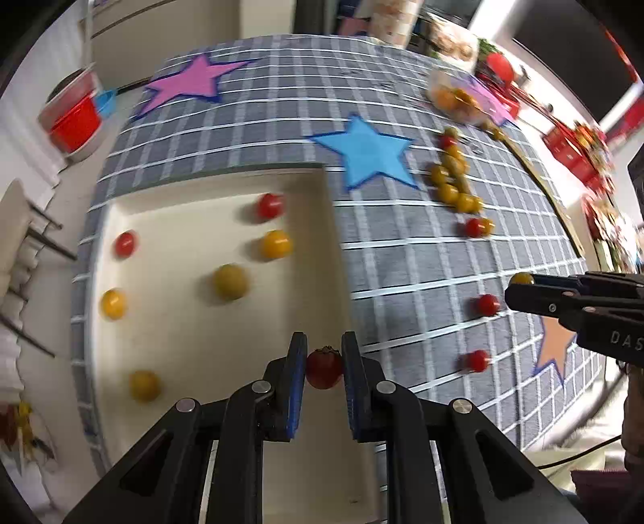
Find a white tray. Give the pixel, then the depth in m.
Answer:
(181, 343), 0.165 m

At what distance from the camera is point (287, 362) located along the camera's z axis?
0.094 m

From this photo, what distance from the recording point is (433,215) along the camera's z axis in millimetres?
236

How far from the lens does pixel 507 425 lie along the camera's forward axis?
0.571ft

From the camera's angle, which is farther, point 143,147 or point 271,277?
point 143,147

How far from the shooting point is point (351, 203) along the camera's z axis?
0.742 feet

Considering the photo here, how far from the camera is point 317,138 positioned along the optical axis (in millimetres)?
249

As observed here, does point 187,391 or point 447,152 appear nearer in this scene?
point 187,391

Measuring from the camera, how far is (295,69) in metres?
0.300

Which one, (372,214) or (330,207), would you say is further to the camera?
(372,214)

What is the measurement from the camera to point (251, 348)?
0.172m

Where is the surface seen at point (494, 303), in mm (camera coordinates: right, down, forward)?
(162, 27, 195)

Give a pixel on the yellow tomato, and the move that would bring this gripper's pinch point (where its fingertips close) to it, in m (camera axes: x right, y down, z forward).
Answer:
(522, 278), offset (0.138, -0.032, 0.002)

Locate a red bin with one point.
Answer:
(75, 117)

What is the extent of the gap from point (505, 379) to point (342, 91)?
1.373 ft

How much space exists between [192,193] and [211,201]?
0.77 inches

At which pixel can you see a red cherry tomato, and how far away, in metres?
(324,369), 0.113 metres

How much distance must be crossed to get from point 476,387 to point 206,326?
0.804 feet

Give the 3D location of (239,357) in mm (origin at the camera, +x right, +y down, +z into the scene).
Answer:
(-63, 61, 169)

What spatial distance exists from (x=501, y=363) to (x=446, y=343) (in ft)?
0.264

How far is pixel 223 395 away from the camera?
15.8 centimetres
